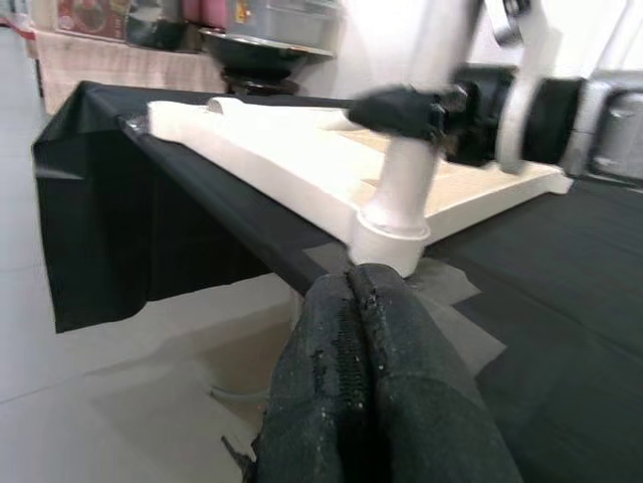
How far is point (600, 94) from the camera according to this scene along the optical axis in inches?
8.14

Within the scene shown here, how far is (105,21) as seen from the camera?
3.781ft

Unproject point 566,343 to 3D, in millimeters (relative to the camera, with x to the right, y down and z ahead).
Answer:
(171, 72, 288)

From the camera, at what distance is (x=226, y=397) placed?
36.23 inches

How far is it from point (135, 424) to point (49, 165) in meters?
0.535

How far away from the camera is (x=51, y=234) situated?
72.1 cm

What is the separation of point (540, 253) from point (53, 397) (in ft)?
3.186

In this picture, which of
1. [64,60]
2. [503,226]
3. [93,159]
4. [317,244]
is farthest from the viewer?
[64,60]

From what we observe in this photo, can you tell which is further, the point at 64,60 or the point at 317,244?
the point at 64,60

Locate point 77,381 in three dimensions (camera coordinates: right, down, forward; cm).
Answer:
(-55.1, 31.2, 90.5)

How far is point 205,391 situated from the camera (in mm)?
928

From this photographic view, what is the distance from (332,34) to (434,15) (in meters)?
1.100

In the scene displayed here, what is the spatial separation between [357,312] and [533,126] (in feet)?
0.668

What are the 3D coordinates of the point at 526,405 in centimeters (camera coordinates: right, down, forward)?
(11.3, 9.1, 22.6)

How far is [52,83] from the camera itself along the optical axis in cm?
111.3

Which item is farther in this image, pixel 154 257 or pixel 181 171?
pixel 154 257

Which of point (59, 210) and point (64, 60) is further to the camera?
point (64, 60)

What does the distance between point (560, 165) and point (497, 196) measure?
0.232 metres

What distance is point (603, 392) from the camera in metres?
0.251

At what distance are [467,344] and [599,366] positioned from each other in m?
0.094

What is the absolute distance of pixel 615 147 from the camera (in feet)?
0.685

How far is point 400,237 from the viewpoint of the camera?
287 mm

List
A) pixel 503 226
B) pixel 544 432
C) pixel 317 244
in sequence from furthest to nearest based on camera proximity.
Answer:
pixel 503 226
pixel 317 244
pixel 544 432
